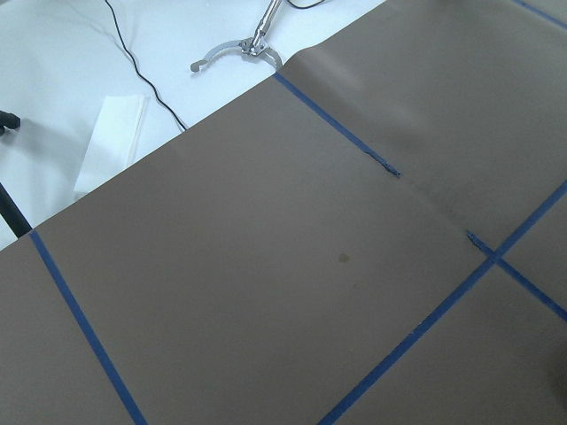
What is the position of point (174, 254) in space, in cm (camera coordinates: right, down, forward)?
(-13.2, 4.8, 49.6)

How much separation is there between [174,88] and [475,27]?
52.4cm

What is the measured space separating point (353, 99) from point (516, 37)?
11.13 inches

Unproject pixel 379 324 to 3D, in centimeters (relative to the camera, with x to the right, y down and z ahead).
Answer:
(10.3, 11.8, 44.2)

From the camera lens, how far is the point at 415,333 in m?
0.435

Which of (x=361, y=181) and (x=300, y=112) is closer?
(x=361, y=181)

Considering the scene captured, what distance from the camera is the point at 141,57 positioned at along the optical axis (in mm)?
813

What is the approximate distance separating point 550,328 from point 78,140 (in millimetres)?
747

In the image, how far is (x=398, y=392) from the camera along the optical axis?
0.409m

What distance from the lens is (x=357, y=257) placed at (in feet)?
1.575

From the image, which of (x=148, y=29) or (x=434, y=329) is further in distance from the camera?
(x=148, y=29)

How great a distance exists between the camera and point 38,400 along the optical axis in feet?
1.398

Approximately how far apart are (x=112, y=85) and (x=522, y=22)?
71.8 cm

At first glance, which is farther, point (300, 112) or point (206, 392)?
point (300, 112)

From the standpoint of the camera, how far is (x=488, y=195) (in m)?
0.508

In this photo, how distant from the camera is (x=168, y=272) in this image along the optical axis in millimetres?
486

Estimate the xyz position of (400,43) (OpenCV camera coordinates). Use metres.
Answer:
(0.181, -0.267, 0.641)

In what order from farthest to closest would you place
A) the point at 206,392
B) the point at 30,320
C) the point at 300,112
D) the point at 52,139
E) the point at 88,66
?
the point at 88,66, the point at 52,139, the point at 300,112, the point at 30,320, the point at 206,392

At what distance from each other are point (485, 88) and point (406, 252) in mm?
291

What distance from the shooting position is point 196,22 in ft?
2.796

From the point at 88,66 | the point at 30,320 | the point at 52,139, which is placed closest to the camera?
the point at 30,320

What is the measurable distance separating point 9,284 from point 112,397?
197 mm

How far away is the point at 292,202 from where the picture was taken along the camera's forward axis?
52.0 centimetres
